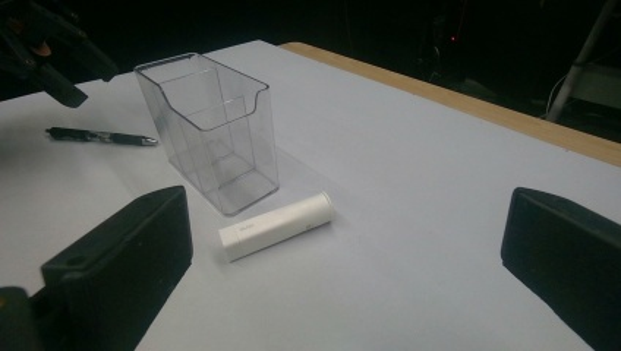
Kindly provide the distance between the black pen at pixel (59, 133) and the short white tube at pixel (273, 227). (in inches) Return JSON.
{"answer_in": 12.4}

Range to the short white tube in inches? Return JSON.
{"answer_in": 9.5}

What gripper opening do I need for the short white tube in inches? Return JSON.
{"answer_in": 0.9}

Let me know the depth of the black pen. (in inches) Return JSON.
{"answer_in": 14.8}

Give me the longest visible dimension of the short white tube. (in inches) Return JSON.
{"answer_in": 3.4}

